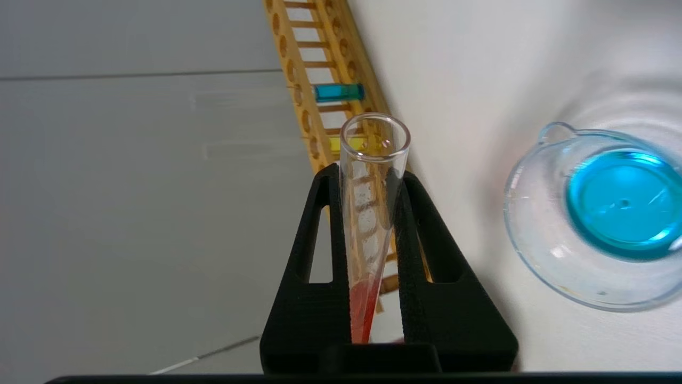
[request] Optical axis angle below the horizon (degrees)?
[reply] 26
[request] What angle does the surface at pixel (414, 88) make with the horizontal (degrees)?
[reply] 0
